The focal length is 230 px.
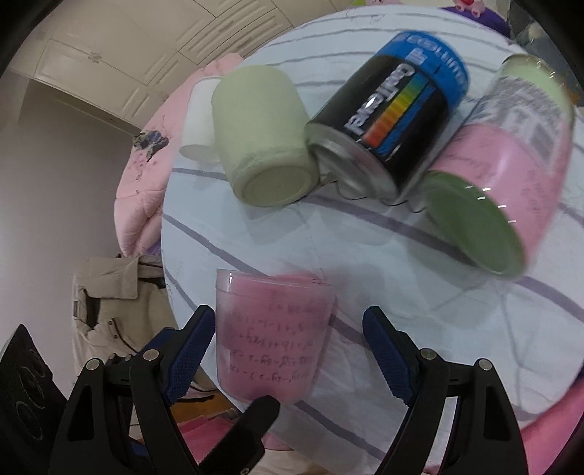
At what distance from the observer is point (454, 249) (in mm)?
100

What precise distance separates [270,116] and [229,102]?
42mm

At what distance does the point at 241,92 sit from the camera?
0.426 ft

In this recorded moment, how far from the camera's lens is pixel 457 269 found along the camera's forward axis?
0.097 m

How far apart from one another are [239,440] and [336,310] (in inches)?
3.55

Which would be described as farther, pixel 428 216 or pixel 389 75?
pixel 428 216

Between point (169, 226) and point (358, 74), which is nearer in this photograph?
point (358, 74)

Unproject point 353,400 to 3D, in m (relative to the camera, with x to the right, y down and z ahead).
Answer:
(0.038, 0.086, 0.106)

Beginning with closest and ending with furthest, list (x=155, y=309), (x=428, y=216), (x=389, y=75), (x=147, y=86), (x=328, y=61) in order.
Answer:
(x=389, y=75), (x=428, y=216), (x=328, y=61), (x=155, y=309), (x=147, y=86)

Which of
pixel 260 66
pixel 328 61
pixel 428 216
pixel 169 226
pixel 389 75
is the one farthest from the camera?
pixel 169 226

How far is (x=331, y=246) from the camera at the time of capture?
0.141 m

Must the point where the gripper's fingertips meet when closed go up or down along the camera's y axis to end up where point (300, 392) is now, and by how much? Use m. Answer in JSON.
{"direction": "down", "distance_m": 0.041}

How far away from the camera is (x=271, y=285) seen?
10.0 centimetres

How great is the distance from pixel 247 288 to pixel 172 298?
17.2cm

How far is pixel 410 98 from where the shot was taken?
7.6 cm

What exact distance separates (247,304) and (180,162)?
0.287 metres

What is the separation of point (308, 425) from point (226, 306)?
9.6 cm

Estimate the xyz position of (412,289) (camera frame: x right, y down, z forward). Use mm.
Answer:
(68, 21, 109)

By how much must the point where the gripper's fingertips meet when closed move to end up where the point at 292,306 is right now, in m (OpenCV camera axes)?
(0.001, -0.011, -0.028)

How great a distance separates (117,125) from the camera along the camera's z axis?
7.438 ft

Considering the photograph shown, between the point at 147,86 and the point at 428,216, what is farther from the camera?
the point at 147,86

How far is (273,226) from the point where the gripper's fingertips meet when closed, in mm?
69

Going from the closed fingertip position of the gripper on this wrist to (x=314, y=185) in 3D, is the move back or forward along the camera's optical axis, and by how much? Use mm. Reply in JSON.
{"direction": "forward", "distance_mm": 23}

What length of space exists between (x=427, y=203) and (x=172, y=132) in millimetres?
1030

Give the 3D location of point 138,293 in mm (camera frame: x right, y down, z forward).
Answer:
(-517, 147, 643)

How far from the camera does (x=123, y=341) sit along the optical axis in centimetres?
52.1

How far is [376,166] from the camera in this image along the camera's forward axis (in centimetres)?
8.8
